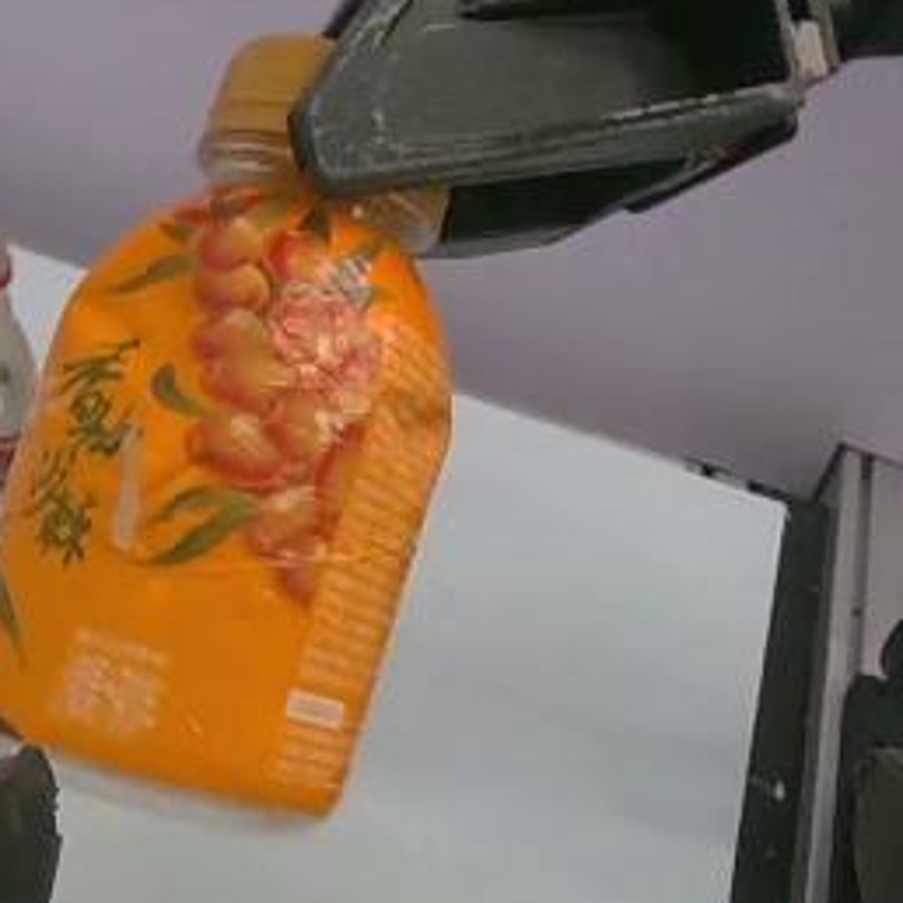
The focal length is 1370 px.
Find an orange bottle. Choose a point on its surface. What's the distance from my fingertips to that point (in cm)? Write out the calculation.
Where the fingertips would meet: pixel (449, 792), depth ≈ 14.9 cm
Orange bottle: pixel (225, 470), depth ≈ 17.8 cm
Ahead = object depth - fingertip depth = 17.8 - 14.9 = 2.9 cm
Right of the fingertips ≈ -3.0 cm
Down from the fingertips ≈ -3.8 cm
Total distance = √(ahead² + right² + down²) = √(2.9² + (-3.0)² + (-3.8)²) = 5.6 cm
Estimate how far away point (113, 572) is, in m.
0.176
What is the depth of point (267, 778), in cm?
17.4
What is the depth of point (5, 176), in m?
0.884
